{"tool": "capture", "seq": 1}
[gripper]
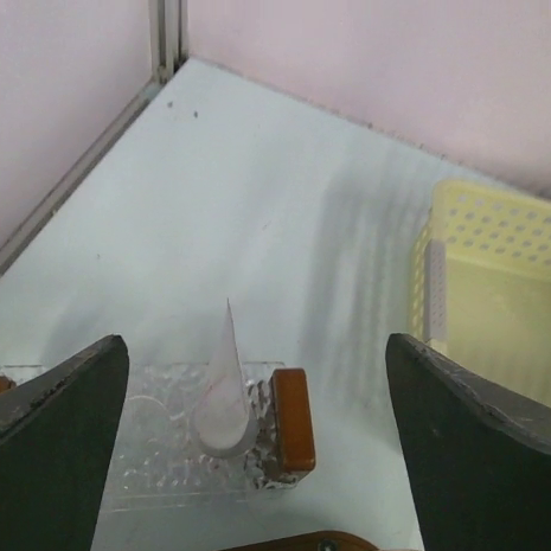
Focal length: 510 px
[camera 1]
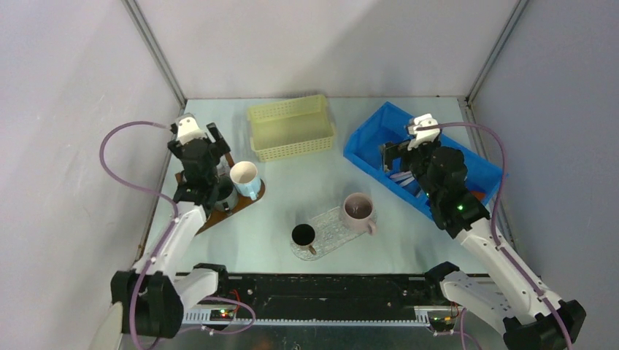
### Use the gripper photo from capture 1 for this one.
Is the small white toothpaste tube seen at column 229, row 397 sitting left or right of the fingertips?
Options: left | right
left

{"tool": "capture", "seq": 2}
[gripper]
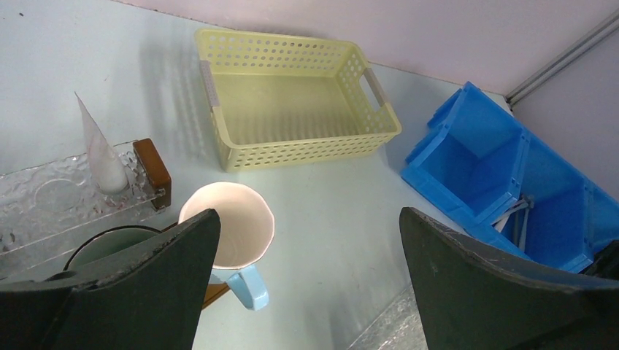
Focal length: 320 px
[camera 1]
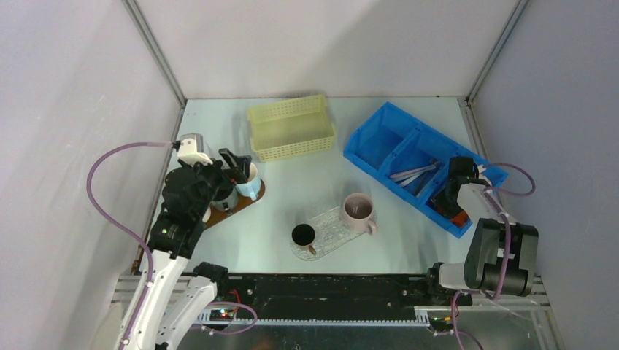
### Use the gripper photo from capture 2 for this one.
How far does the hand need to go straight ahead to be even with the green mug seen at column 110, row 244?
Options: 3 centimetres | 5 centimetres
5 centimetres

